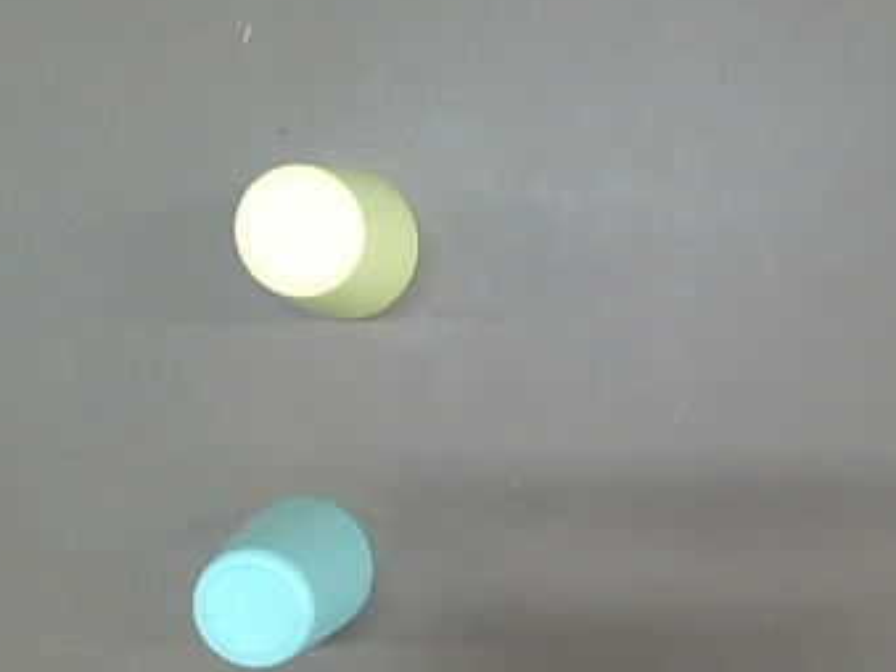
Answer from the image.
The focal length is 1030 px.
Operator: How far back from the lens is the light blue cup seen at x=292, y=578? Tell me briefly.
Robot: 0.465 m or so.
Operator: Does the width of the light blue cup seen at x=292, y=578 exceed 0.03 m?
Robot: yep
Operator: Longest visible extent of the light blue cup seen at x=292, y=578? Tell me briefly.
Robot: Probably 0.097 m.
